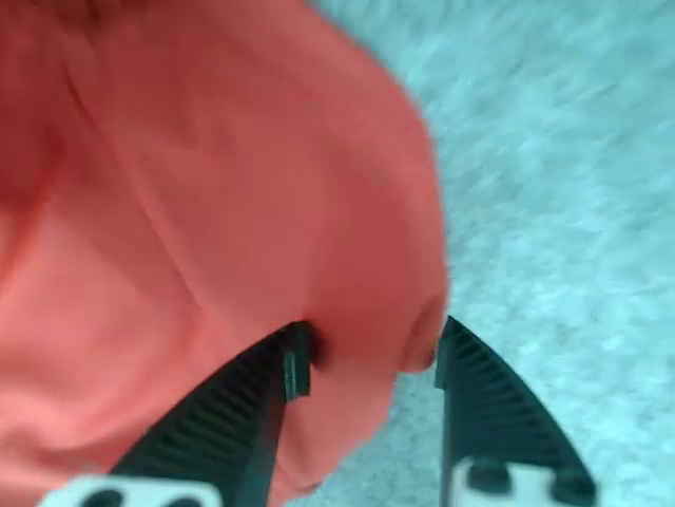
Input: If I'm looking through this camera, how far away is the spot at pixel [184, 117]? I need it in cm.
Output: 11.6 centimetres
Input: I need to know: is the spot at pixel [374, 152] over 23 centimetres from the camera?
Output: no
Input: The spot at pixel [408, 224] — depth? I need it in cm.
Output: 11.8 centimetres
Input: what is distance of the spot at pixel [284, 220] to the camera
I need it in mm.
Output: 124 millimetres
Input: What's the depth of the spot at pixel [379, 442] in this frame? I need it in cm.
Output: 15.0 centimetres
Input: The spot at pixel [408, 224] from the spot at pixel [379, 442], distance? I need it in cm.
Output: 7.4 centimetres
